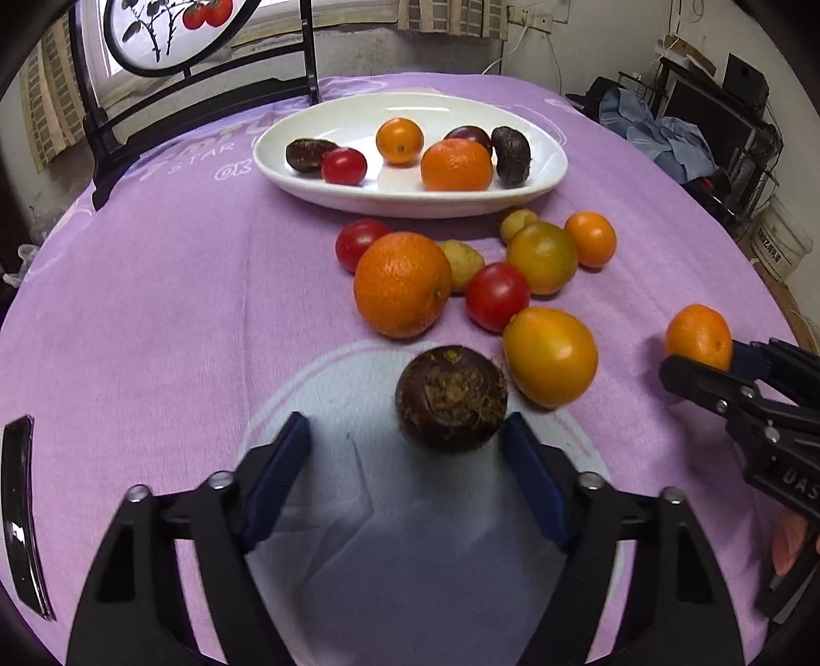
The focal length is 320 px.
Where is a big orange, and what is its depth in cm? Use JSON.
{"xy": [403, 278], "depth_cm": 11.5}
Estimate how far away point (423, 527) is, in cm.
9.8
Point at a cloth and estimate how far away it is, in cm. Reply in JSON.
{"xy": [175, 320], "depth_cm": 14.4}
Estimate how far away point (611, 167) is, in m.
0.253
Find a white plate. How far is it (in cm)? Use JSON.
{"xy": [348, 121], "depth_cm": 26.9}
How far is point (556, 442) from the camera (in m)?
0.115
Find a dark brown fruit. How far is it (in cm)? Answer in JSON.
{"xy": [451, 392], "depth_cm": 10.6}
